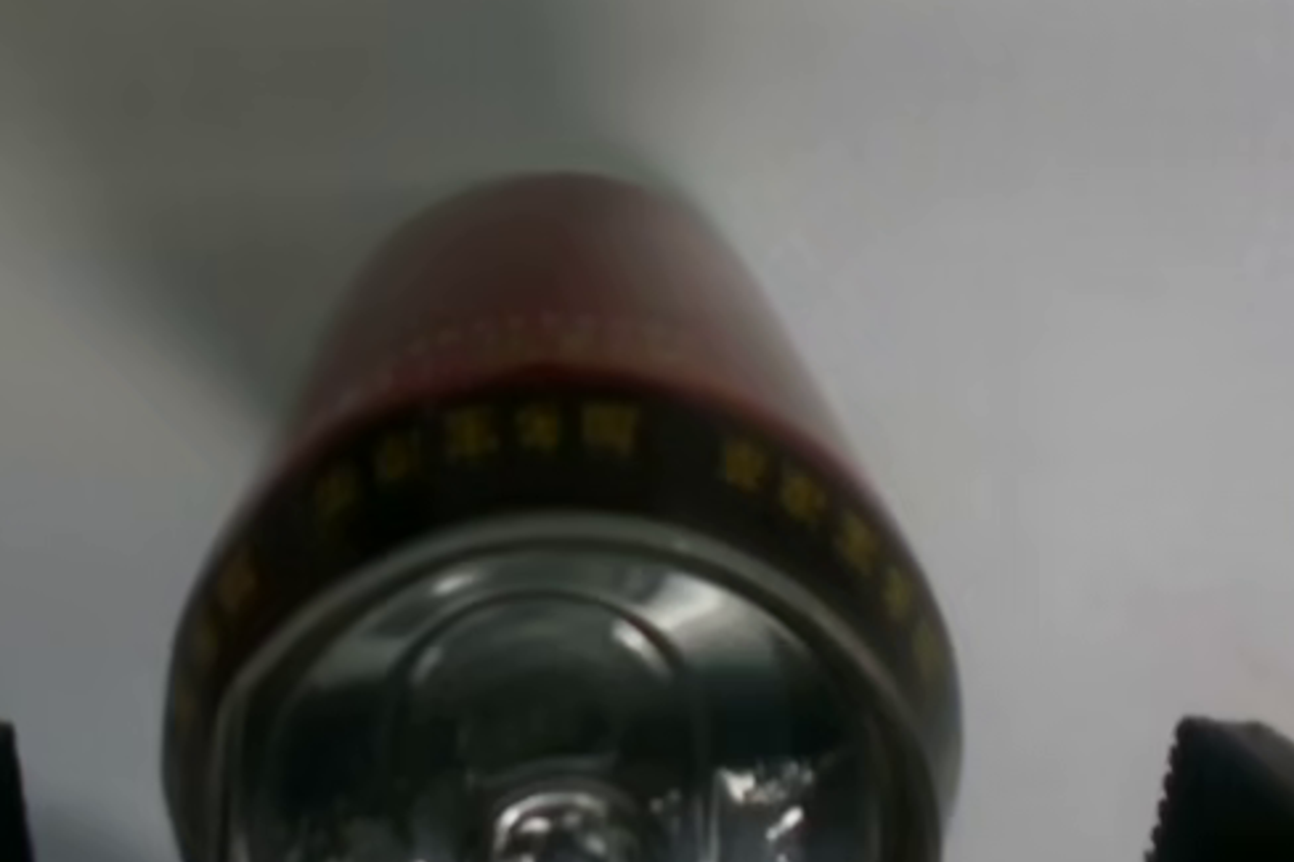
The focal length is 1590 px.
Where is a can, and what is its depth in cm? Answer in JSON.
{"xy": [560, 751], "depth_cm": 11.2}
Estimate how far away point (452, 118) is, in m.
0.21
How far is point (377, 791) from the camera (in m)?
0.11
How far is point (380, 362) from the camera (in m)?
0.13
